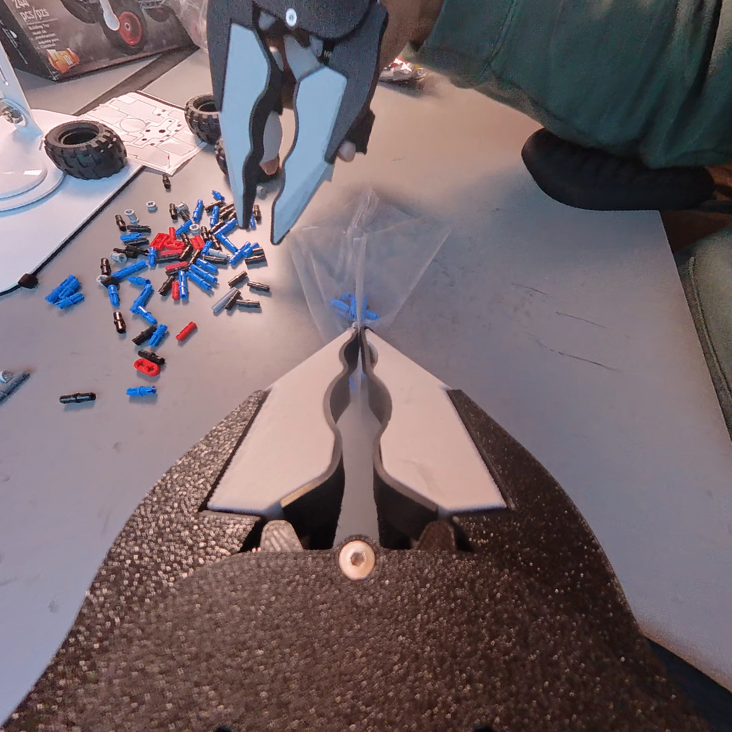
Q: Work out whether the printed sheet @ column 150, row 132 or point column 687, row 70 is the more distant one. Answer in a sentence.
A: Out of the printed sheet @ column 150, row 132 and point column 687, row 70, the one further from the camera is the printed sheet @ column 150, row 132.
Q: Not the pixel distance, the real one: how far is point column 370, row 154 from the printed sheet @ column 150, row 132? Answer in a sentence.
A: Measured in 3D, the distance from point column 370, row 154 to the printed sheet @ column 150, row 132 is 224 millimeters.
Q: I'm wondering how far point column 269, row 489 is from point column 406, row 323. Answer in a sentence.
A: The straight-line distance between point column 406, row 323 and point column 269, row 489 is 174 millimeters.
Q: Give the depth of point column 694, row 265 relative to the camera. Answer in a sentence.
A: The estimated depth of point column 694, row 265 from the camera is 262 millimeters.
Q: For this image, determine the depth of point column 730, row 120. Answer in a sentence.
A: The estimated depth of point column 730, row 120 from the camera is 258 millimeters.
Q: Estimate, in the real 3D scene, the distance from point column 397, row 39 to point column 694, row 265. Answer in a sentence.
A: The vector from point column 397, row 39 to point column 694, row 265 has a length of 296 millimeters.
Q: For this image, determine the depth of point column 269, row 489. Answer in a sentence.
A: Measured from the camera, point column 269, row 489 is 68 millimeters away.
